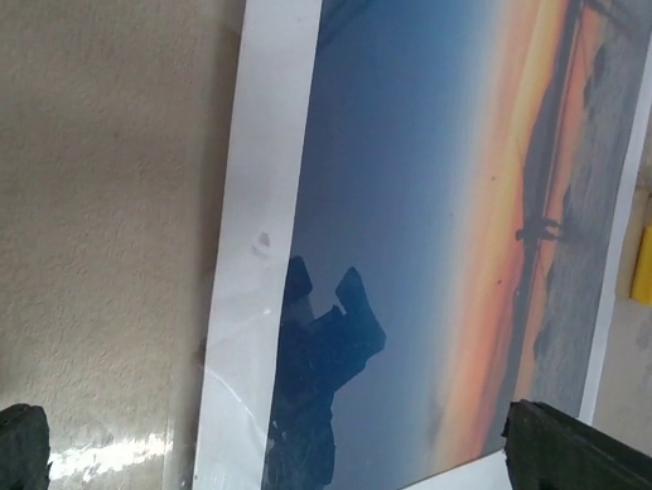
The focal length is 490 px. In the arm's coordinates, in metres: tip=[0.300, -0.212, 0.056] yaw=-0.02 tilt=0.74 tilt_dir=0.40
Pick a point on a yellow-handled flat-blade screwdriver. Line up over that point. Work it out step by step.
Yellow-handled flat-blade screwdriver: pixel (651, 274)
Going straight down, the gripper lands at: (169, 366)
Gap right in the image ≈ 0.373 m
Gap up in the image ≈ -0.026 m (as if seen from straight overhead; perspective puts the point's pixel above the landing spot)
Image right, in the arm's axes = (cos(yaw), sin(yaw)) = (cos(-0.02), sin(-0.02)) = (1.000, -0.020)
Image up, in the arm's axes = (-sin(yaw), cos(yaw)) = (0.020, 1.000)
Move = gap right × image right + gap up × image up = 0.373 × (1.000, -0.020) + (-0.026) × (0.020, 1.000) = (0.372, -0.033) m
Target = tip + move = (0.300, -0.212) + (0.372, -0.033) = (0.672, -0.245) m
Length of the move = √(0.372² + (-0.033)²) = 0.373 m
Lined up to begin with (within 0.02 m)? 0.373 ≥ 0.02, so no
